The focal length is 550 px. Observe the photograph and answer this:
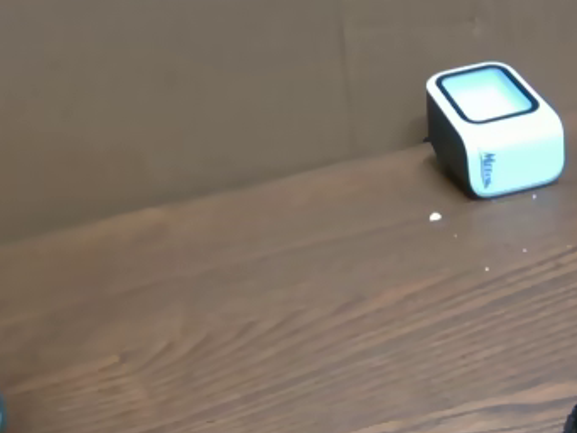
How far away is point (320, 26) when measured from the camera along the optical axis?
0.59 m

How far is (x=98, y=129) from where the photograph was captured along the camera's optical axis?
59.7 cm

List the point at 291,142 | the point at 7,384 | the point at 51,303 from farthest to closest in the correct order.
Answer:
the point at 291,142
the point at 51,303
the point at 7,384

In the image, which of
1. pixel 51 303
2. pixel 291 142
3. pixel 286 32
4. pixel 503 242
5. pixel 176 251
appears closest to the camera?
pixel 503 242

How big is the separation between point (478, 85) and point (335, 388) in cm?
34.4

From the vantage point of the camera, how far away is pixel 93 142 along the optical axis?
0.60 meters

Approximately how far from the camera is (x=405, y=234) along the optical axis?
479 millimetres

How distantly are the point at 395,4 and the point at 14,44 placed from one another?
0.39m

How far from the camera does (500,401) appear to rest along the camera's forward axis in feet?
1.00

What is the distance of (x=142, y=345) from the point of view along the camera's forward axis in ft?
1.32

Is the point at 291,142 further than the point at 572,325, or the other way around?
the point at 291,142

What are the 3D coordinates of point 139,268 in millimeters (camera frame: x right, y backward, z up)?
(-139, -506, -48)

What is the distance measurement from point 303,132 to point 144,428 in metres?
0.39

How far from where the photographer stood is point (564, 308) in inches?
14.33

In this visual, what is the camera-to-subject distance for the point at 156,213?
23.95 inches

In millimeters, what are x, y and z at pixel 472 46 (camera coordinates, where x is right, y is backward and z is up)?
(202, -621, 187)

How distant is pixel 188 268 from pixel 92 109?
0.22 metres

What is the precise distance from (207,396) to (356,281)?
149 millimetres

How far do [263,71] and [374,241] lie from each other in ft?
0.78

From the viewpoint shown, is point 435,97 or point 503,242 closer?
point 503,242

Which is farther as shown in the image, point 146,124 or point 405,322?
point 146,124

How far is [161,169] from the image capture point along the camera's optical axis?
0.63 meters

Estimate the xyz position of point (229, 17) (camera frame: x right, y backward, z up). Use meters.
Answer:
(-0.062, -0.570, 0.204)
